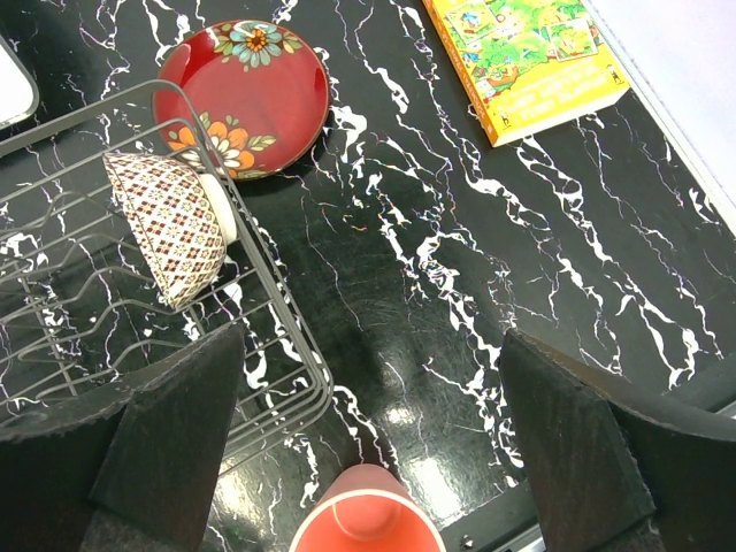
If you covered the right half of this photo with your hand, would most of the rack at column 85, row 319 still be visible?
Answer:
yes
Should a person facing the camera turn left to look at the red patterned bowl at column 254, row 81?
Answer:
no
